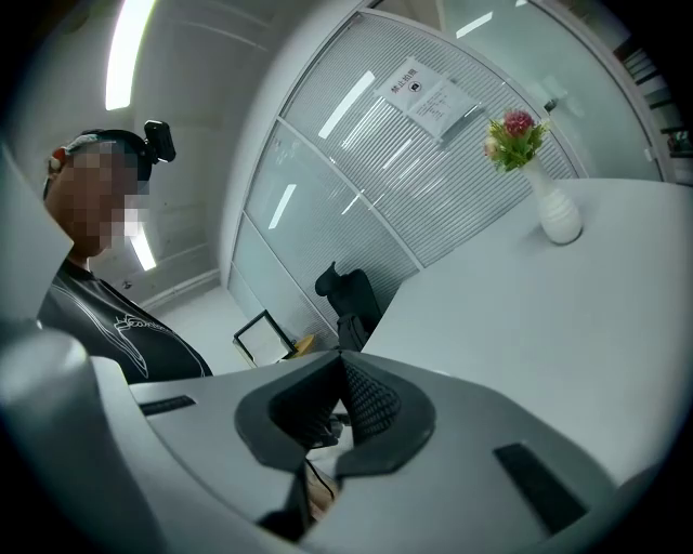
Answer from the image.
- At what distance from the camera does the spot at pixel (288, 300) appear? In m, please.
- About 1.967 m
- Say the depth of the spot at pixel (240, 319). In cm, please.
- About 312.9 cm
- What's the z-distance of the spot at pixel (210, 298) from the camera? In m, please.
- About 3.019 m
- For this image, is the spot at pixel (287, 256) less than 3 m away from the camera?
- Yes
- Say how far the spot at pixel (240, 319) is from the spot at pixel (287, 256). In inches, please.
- About 99.0 in
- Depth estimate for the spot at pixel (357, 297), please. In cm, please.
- About 116.0 cm
